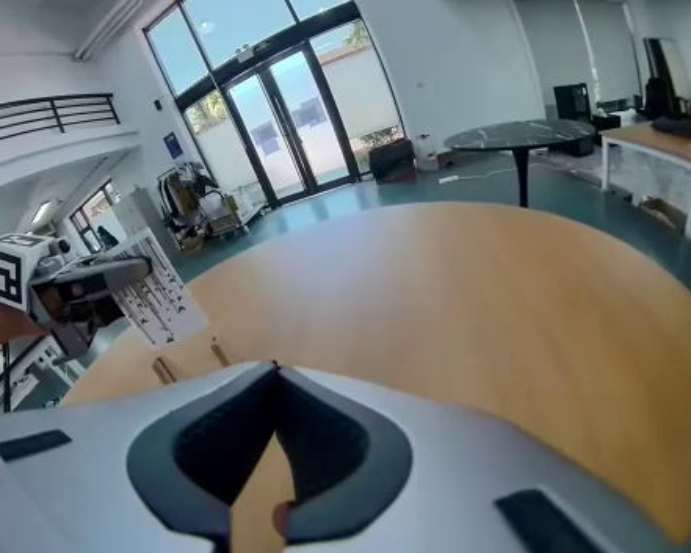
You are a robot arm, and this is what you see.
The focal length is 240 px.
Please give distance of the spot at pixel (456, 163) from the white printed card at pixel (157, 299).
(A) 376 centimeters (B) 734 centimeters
(A)
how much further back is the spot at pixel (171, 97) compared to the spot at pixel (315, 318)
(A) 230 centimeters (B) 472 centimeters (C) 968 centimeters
(A)
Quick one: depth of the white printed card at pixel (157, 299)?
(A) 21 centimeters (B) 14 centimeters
(A)
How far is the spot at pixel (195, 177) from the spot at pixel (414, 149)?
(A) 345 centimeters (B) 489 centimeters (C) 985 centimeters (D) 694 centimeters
(A)
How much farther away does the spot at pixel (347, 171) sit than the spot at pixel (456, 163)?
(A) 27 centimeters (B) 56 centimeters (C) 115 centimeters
(B)
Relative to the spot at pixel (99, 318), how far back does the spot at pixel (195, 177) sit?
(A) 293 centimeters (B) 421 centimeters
(A)
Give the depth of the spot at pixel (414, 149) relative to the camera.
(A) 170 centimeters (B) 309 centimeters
(B)
